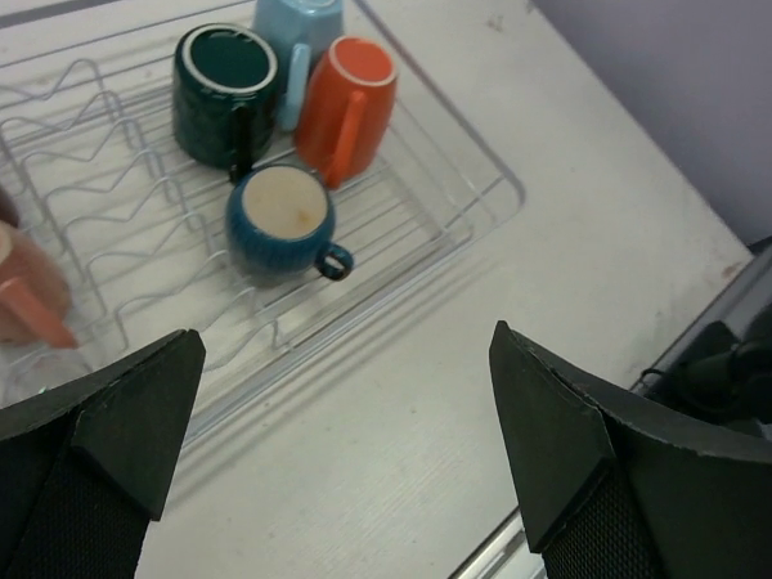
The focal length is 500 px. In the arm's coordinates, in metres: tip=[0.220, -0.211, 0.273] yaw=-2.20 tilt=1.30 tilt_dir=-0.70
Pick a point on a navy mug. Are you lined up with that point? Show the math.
Navy mug: at (281, 219)
Going straight down, the gripper lands at: (260, 454)
Error right in the picture ≈ -0.007 m (measured in the arm's xy plane; from this camera angle, the point appears right of the landing spot)
Error up in the picture ≈ 0.151 m
Picture right, in the arm's axes = (cos(yaw), sin(yaw)) = (cos(-2.20), sin(-2.20)) = (-0.589, -0.808)
Picture up, in the arm's axes = (-sin(yaw), cos(yaw)) = (0.808, -0.589)
Move = error right × picture right + error up × picture up = -0.007 × (-0.589, -0.808) + 0.151 × (0.808, -0.589) = (0.126, -0.083) m
Target = tip + move = (0.220, -0.211) + (0.126, -0.083) = (0.346, -0.294) m
Distance to move = √(0.126² + (-0.083)²) = 0.151 m
Lined up (within 0.02 m)? 0.151 ≥ 0.02, so no
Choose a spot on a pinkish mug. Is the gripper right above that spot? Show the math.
Pinkish mug: at (0, 277)
Going straight down, the gripper lands at: (260, 454)
Error right in the picture ≈ -0.160 m
Error up in the picture ≈ 0.077 m
Picture right, in the arm's axes = (cos(yaw), sin(yaw)) = (cos(-2.20), sin(-2.20)) = (-0.589, -0.808)
Picture up, in the arm's axes = (-sin(yaw), cos(yaw)) = (0.808, -0.589)
Move = error right × picture right + error up × picture up = -0.160 × (-0.589, -0.808) + 0.077 × (0.808, -0.589) = (0.156, 0.084) m
Target = tip + move = (0.220, -0.211) + (0.156, 0.084) = (0.376, -0.127) m
Distance to move = √(0.156² + 0.084²) = 0.177 m
Lined up (within 0.02 m)? 0.177 ≥ 0.02, so no
